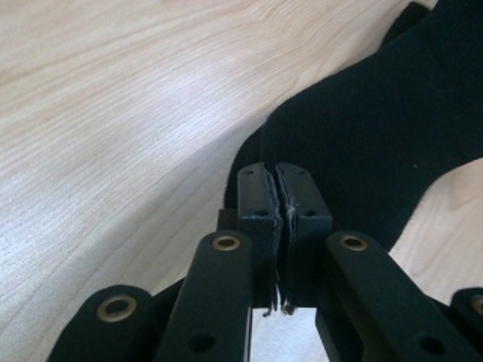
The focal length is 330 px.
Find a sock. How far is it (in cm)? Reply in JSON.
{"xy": [385, 125], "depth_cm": 21.1}
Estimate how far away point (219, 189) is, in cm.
17.3
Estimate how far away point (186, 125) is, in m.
0.182
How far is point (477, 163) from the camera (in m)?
0.231
